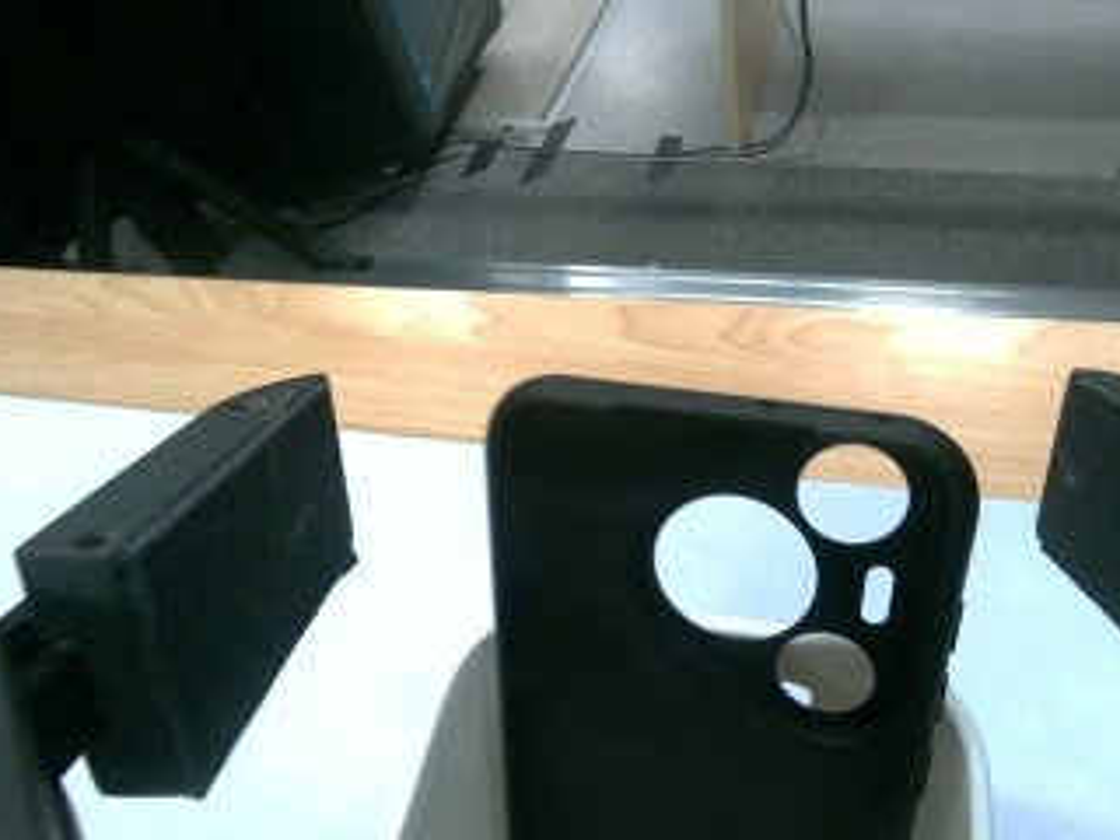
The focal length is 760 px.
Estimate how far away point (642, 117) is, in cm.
159.4
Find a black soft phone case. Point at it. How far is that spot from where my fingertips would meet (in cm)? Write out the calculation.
Where the fingertips would meet: at (699, 478), depth ≈ 11.2 cm
Black soft phone case: at (663, 743), depth ≈ 13.6 cm
Forward = object depth − fingertip depth = 13.6 − 11.2 = 2.4 cm
Right of the fingertips ≈ -0.4 cm
Down from the fingertips ≈ 4.9 cm
Distance = √(forward² + right² + down²) = √(2.4² + (-0.4)² + 4.9²) = 5.5 cm
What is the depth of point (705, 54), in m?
1.704
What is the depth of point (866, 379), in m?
0.306
